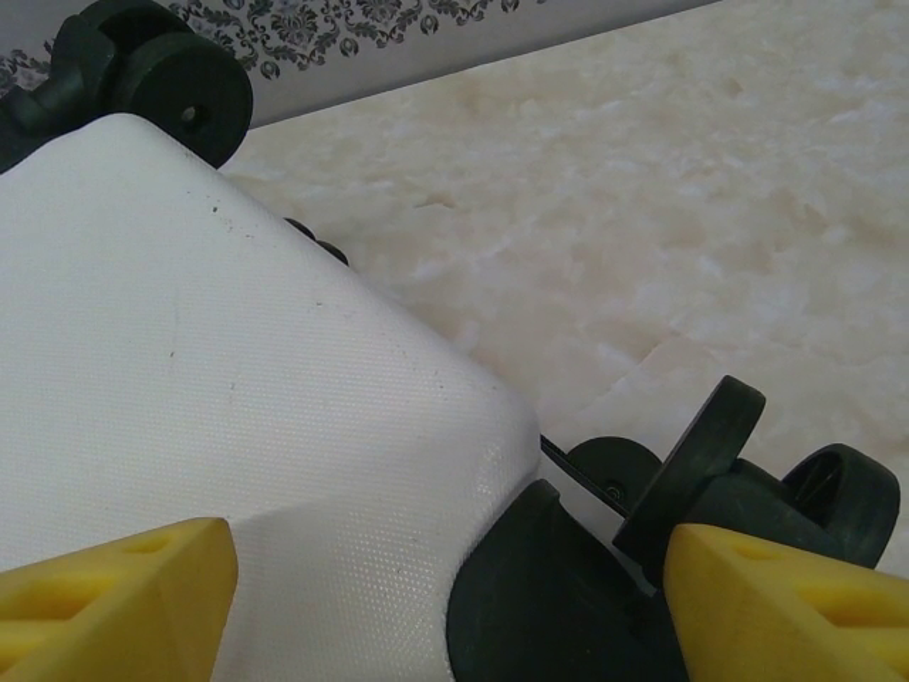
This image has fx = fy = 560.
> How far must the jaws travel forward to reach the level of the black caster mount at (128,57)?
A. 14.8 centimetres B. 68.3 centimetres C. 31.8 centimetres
A. 14.8 centimetres
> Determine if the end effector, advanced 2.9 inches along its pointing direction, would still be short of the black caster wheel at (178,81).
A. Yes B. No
A. Yes
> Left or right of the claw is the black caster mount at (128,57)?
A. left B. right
A. left
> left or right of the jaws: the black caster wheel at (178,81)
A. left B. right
A. left
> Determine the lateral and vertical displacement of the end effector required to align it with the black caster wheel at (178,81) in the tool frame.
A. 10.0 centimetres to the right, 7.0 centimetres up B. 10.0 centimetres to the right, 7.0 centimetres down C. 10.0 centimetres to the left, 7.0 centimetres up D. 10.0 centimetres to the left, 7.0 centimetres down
C. 10.0 centimetres to the left, 7.0 centimetres up
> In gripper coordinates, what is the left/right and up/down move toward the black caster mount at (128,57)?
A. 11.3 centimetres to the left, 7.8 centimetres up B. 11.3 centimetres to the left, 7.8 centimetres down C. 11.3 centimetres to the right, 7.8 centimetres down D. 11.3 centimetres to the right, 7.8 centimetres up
A. 11.3 centimetres to the left, 7.8 centimetres up
